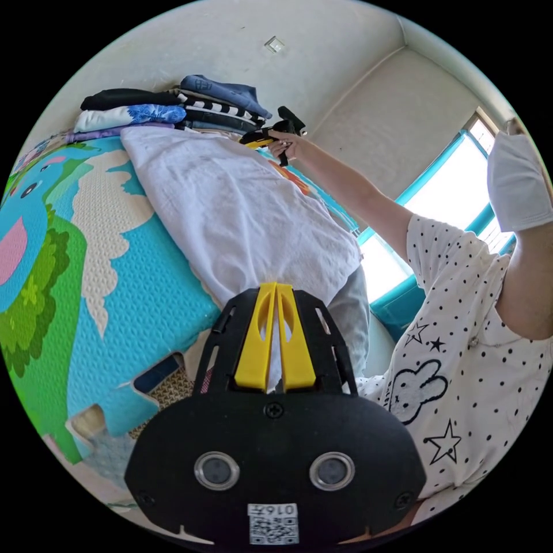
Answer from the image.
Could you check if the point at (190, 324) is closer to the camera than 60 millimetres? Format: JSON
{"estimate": false}
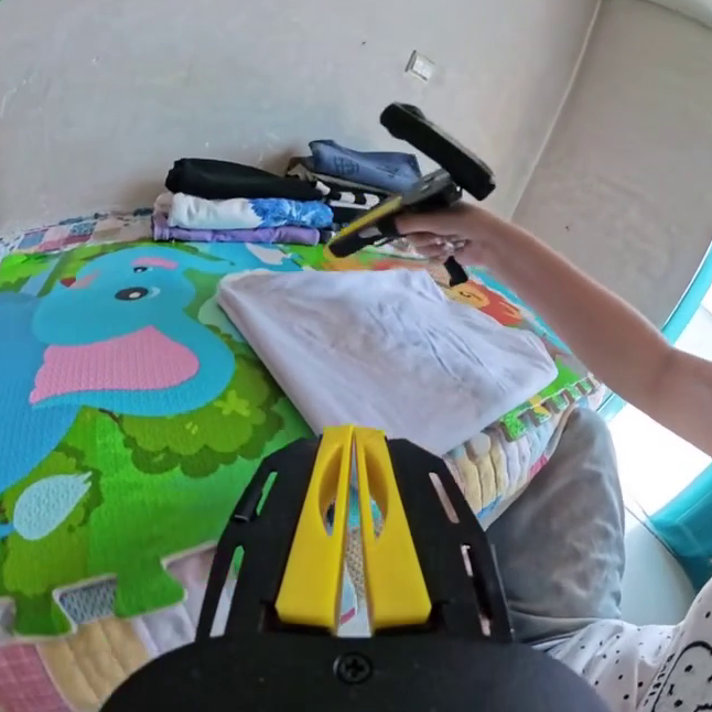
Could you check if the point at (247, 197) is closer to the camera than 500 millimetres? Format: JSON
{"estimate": false}
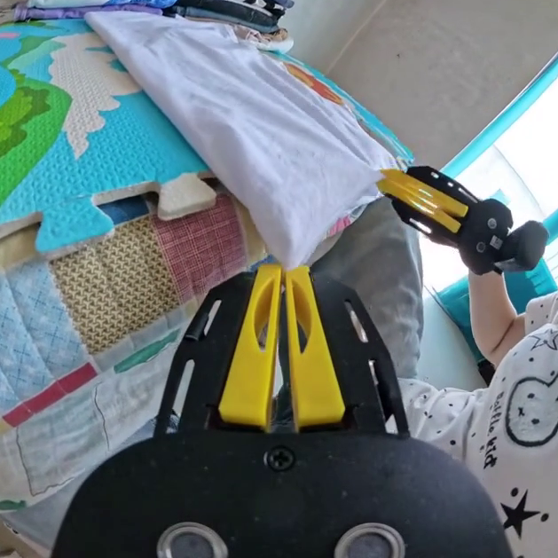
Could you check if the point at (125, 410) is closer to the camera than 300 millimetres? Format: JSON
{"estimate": true}
